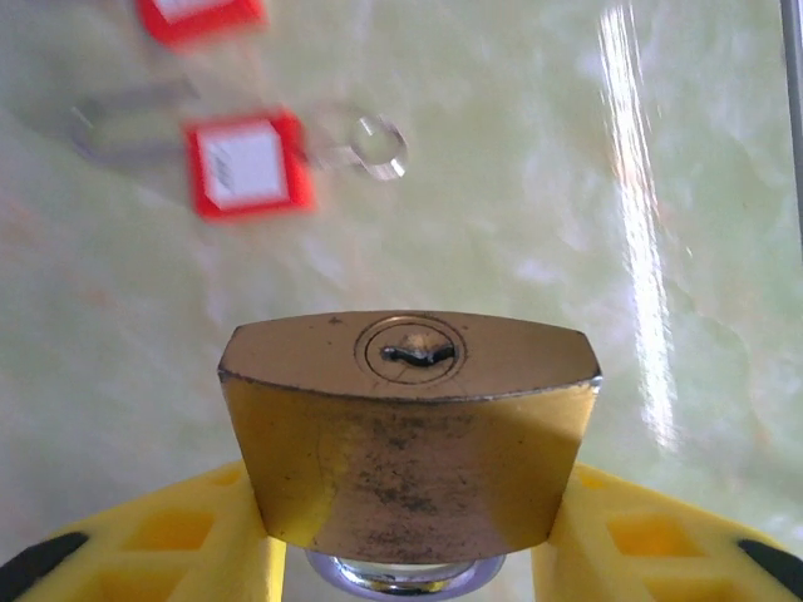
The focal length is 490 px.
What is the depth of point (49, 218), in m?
0.227
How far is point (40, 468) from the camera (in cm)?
23.9
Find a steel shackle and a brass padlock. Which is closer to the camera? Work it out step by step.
Steel shackle: pixel (404, 575), depth ~ 8.1 cm
Brass padlock: pixel (408, 433), depth ~ 5.9 cm
Comparison: 5.9 < 8.1
Answer: brass padlock
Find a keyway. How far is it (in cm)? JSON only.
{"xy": [410, 351], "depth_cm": 6.3}
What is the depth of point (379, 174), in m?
0.215
